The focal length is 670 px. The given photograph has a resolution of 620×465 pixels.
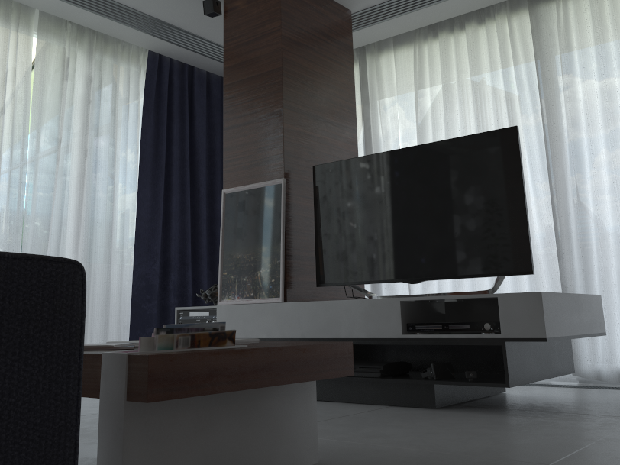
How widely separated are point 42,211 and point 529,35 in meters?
3.55

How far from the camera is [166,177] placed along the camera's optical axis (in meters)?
5.40

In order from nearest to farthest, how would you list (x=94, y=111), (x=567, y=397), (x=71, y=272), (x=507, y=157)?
(x=71, y=272), (x=507, y=157), (x=567, y=397), (x=94, y=111)

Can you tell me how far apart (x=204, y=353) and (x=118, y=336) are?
11.4ft

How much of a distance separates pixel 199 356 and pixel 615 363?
3.30 metres

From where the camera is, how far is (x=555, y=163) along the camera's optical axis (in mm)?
4429

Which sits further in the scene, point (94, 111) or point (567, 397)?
point (94, 111)

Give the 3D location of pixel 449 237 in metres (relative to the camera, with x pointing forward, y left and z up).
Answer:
(3.40, -0.69, -0.02)

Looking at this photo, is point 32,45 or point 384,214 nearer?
point 384,214

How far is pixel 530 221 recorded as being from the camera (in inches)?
179

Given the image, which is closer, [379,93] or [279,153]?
[279,153]

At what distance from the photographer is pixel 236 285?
13.1 ft

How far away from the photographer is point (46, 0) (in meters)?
4.37

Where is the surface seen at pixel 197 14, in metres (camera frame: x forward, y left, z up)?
(4.67, 0.81, 1.55)

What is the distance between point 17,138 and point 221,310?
182 centimetres

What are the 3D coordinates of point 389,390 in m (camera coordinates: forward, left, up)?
(3.38, -0.38, -0.75)

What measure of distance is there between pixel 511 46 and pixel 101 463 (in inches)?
159

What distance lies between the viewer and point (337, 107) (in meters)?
4.42

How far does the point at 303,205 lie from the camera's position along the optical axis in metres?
4.01

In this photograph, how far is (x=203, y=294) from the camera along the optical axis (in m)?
4.51

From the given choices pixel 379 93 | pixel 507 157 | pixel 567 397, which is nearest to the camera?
pixel 507 157

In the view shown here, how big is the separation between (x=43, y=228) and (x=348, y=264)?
212 cm

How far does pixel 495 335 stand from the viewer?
301 cm
